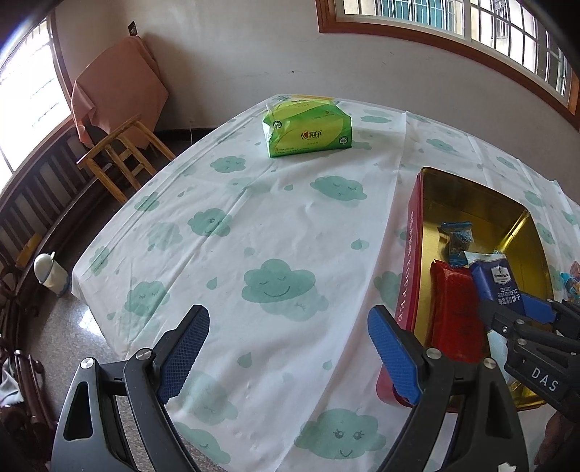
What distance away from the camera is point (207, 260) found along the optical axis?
0.754ft

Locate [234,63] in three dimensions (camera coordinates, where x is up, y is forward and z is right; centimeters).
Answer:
(123.0, 110.0, -36.5)

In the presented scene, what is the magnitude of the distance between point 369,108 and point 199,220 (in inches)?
18.63

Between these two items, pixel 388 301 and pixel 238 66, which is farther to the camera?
pixel 238 66

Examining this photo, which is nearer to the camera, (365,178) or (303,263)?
(303,263)

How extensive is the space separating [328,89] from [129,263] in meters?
1.262

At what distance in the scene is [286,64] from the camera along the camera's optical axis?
0.989m

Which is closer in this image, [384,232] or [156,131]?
[384,232]

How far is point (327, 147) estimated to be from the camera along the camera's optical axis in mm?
322

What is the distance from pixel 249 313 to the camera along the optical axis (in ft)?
0.623

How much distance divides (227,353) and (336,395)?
0.095m

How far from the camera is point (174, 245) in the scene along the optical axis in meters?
0.249

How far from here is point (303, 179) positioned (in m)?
0.290

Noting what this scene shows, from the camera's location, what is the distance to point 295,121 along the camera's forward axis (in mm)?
303

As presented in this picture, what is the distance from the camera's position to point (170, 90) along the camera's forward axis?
1472 millimetres

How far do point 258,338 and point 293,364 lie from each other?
3.7 cm

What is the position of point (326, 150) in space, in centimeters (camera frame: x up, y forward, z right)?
(15.2, 32.6, 6.0)
